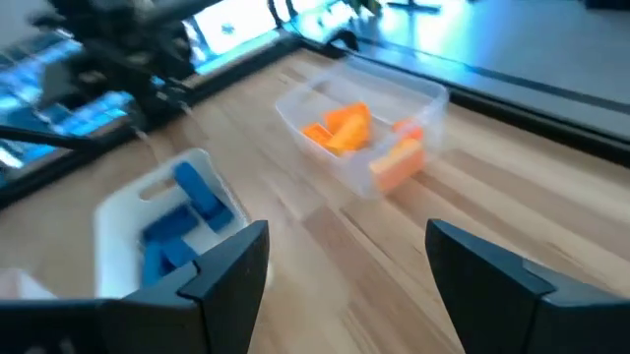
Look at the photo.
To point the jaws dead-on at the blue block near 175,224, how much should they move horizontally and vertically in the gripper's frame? 19.1 cm left, 14.0 cm down
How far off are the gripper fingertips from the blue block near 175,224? 35.0 cm
